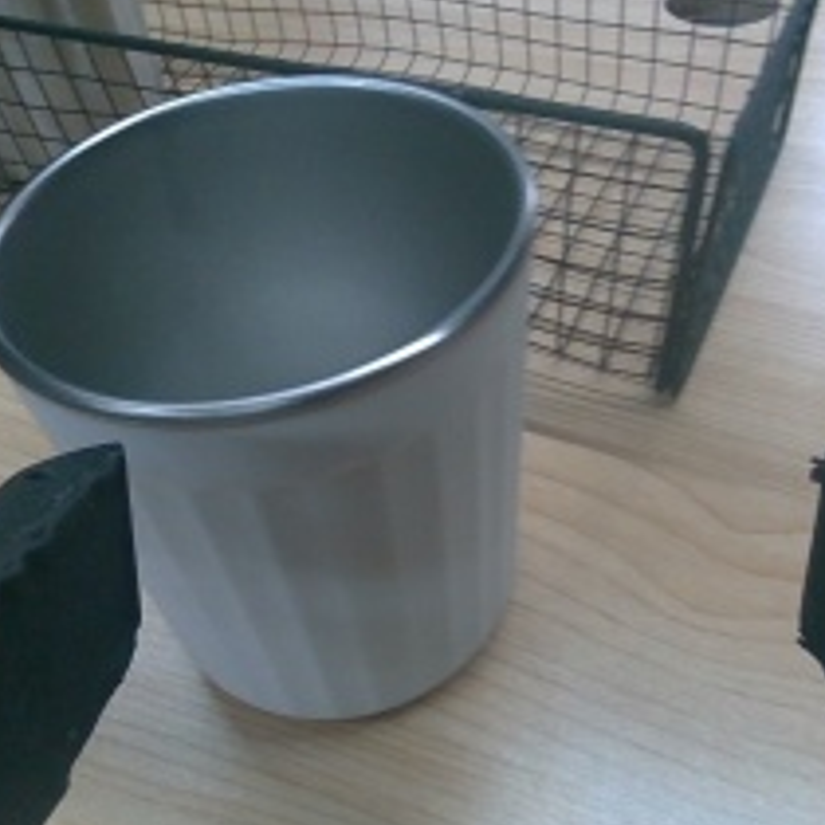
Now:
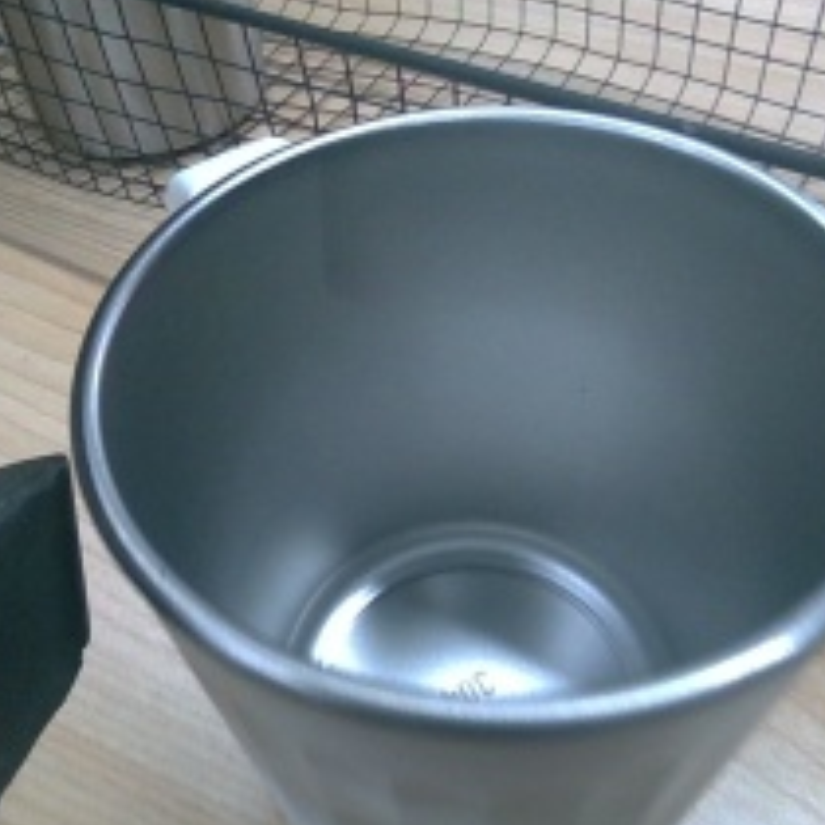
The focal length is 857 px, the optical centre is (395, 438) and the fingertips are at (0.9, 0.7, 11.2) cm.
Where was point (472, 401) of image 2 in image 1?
[298, 309]
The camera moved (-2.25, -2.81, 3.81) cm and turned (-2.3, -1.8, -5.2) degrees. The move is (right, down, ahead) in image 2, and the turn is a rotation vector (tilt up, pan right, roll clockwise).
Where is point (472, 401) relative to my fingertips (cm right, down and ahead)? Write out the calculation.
In image 1: (298, 309)
Lens distortion: small
With the camera's turn undone = (298, 309) rotated by (2.3, 1.8, 5.2) degrees = (338, 267)
Shift in x = 338 - 472 = -134 px
Pixels from centre = 338 - 395 = -57 px
Depth = (focal length · move right - pixels from centre · move ahead) / shift = (857 · (-2.25) - (-57) · 3.81) / (-134) = (-1928.25 - (-217.17)) / (-134) = -1711.08 / (-134) = 12.8 cm
Right of the camera = (x - centre x) · depth / focal length = (472 - 395) · 12.8 / 857 = 1.2 cm
Down from the camera = (y - centre y) · depth / focal length = (401 - 438) · 12.8 / 857 = -0.6 cm
Offset = (right, down, depth) - fingertips = (1.2, -0.6, 12.8) - (0.9, 0.7, 11.2) = (0.3, -1.3, 1.6) cm
Between the fingers? no
